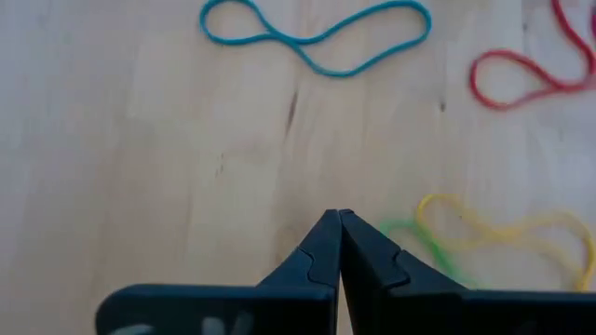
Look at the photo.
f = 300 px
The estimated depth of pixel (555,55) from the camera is 18.2 centimeters.
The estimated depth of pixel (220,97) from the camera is 17.8 centimeters.
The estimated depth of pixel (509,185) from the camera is 16.8 centimeters.
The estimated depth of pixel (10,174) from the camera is 17.0 centimeters.
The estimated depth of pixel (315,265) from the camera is 6.5 centimeters.
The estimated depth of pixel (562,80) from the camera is 17.9 centimeters.
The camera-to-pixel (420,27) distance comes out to 18.5 centimeters.
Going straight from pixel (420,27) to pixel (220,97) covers 13.0 centimeters.
